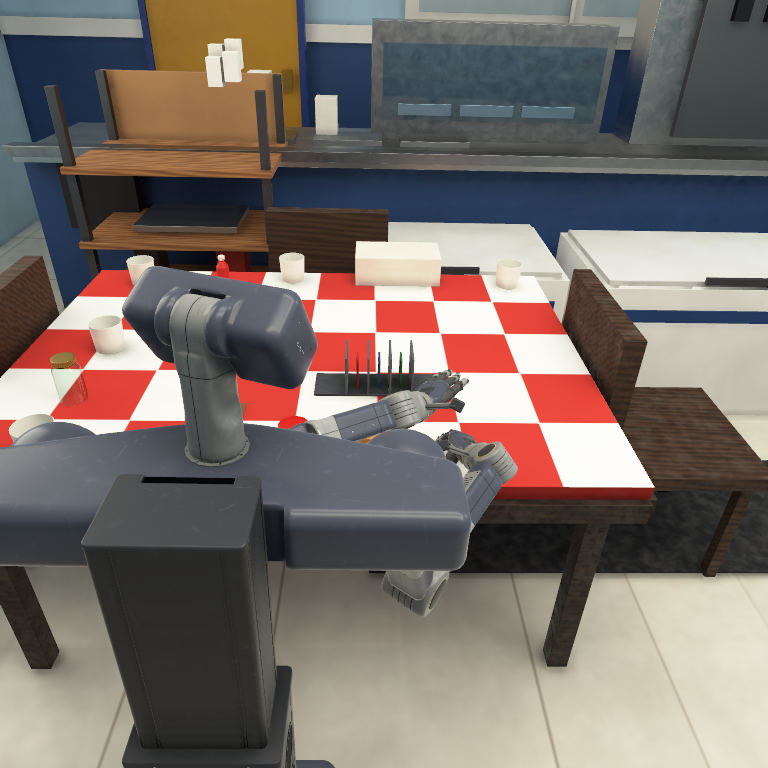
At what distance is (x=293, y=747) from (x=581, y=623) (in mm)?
1465

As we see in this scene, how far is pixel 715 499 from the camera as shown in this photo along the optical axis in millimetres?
2501

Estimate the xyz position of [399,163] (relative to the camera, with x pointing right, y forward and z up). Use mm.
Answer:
(77, 3067, 1091)

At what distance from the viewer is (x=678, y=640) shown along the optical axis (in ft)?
6.450

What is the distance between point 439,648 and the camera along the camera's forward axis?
192.3 centimetres

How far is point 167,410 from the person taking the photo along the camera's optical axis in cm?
163.5

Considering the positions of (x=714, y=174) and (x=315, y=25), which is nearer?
(x=714, y=174)

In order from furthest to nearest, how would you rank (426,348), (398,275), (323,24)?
(323,24)
(398,275)
(426,348)

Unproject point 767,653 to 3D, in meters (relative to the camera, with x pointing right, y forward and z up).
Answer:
(1.197, 1.934, -0.841)

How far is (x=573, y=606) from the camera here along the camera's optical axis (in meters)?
1.726

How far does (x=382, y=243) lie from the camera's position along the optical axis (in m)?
2.425

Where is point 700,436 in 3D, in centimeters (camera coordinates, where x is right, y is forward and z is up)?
(106.1, 207.8, -17.6)

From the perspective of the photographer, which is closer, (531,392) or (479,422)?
(479,422)

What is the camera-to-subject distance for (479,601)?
6.804ft

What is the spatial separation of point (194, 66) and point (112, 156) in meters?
2.313

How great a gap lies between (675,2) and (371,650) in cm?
347.2

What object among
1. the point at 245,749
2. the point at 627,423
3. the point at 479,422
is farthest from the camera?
the point at 627,423

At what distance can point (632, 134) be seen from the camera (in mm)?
3576

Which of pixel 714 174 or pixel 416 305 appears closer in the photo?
pixel 416 305

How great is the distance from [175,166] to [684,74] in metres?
2.764

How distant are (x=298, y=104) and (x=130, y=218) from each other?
2.273 metres

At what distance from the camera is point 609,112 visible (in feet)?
16.722

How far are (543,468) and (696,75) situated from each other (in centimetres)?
292.7
